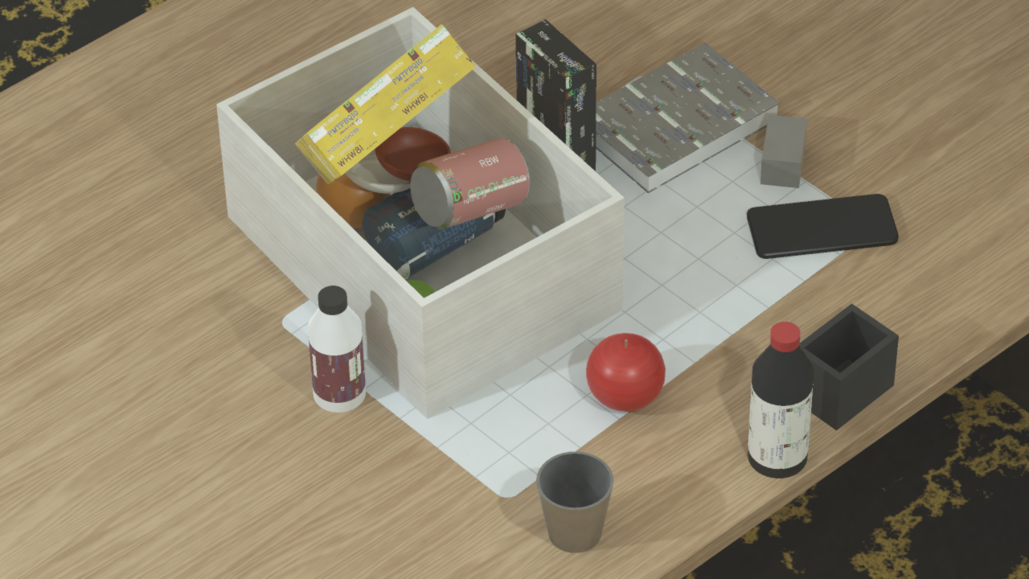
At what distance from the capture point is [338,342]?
3.513m

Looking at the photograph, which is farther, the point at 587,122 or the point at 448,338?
the point at 587,122

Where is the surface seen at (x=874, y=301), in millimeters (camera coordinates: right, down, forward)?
(389, 13, 3690)

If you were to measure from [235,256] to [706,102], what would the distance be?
56.7 centimetres

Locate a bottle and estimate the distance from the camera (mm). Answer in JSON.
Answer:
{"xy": [336, 352], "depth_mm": 3521}

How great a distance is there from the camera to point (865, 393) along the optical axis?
356.4cm

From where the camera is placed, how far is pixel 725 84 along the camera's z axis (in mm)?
3895

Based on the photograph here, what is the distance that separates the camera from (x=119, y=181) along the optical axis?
3.835 metres

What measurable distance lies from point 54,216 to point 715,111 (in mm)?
753

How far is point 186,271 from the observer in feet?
12.255

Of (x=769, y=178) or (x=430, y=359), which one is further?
(x=769, y=178)

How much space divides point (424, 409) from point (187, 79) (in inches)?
23.61

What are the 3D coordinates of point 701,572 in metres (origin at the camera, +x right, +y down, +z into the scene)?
(0.243, 0.368, 4.439)

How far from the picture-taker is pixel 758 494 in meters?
3.501

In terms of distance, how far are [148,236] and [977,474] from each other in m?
1.318

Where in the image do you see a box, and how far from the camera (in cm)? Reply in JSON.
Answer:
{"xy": [385, 104], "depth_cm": 353.4}

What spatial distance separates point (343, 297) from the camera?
349.8 cm

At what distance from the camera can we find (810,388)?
135.56 inches
